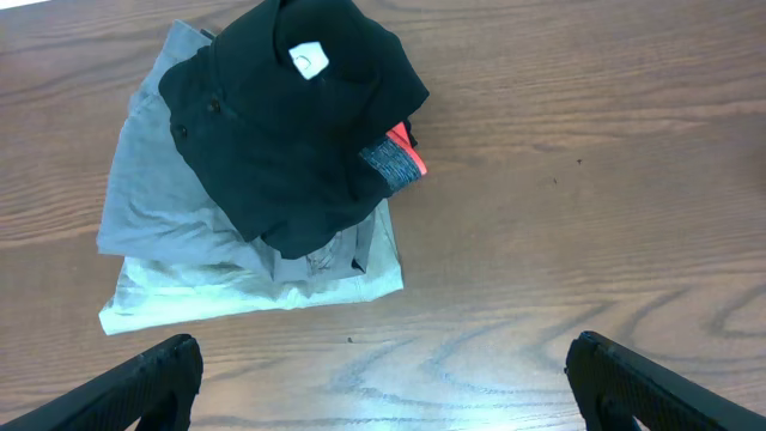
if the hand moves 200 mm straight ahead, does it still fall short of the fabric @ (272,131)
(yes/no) Yes.
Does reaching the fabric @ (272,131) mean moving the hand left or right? Left, judging by the image.
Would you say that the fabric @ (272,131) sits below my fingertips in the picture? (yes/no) No.
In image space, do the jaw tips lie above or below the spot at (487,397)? The jaw tips appear above the spot at (487,397) in the picture.
